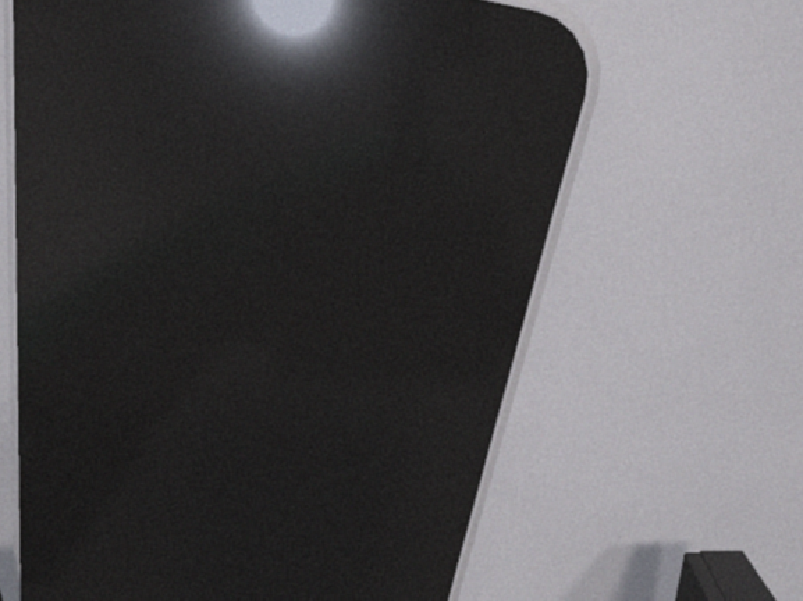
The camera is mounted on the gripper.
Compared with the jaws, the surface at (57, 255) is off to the left.
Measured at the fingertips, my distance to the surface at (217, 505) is 1.0 inches.
